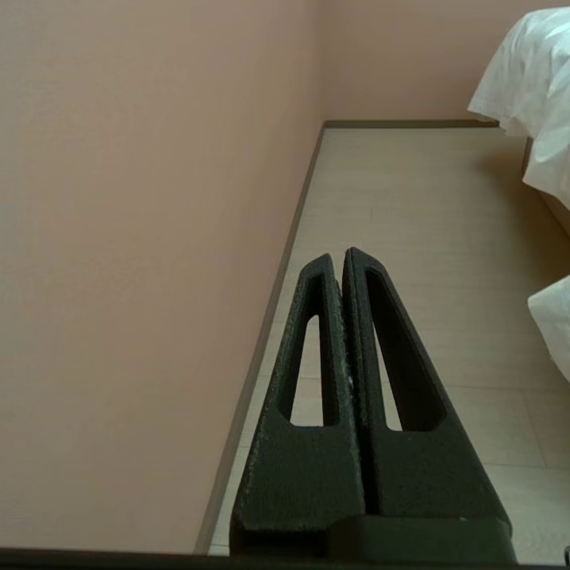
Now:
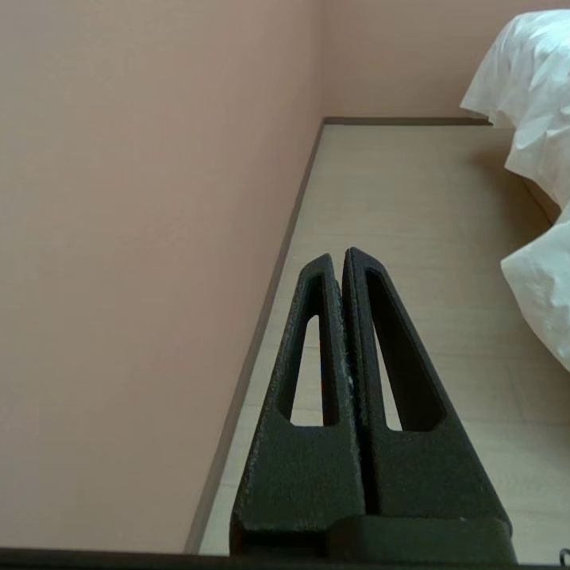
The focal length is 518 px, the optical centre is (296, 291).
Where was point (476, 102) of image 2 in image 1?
[485, 105]
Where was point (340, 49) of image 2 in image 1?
[341, 50]
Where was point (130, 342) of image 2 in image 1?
[94, 416]
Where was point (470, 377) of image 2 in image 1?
[486, 412]
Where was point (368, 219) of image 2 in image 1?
[372, 230]
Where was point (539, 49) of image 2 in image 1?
[557, 50]
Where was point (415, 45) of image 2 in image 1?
[419, 45]
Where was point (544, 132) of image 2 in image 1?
[567, 144]
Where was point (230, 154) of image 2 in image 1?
[221, 173]
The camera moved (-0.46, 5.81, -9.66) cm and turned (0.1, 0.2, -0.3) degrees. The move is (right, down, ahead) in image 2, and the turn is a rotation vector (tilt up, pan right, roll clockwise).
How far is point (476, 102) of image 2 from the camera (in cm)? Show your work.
Same point in image 1: (485, 105)
Lens distortion: small
Corrected for the turn = (485, 105) rotated by (-0.1, -0.2, 0.3) degrees = (484, 107)
Disparity in x = 484 - 476 = 8 px, too small to triangulate
Depth ~ 205.1 cm
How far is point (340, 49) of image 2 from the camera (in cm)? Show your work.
Same point in image 1: (341, 50)
Lens distortion: small
Corrected for the turn = (341, 50) rotated by (-0.1, -0.2, 0.3) degrees = (340, 51)
Disparity in y = 51 - 49 = 2 px, too small to triangulate
Depth ~ 277.6 cm
